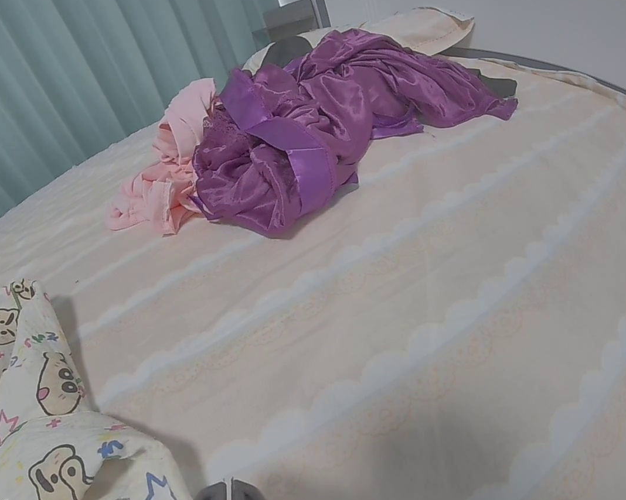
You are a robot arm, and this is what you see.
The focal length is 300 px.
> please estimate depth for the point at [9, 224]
55.4 cm
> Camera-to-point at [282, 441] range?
12.0 cm
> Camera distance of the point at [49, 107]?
92.1 cm
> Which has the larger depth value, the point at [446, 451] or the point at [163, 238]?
the point at [163, 238]
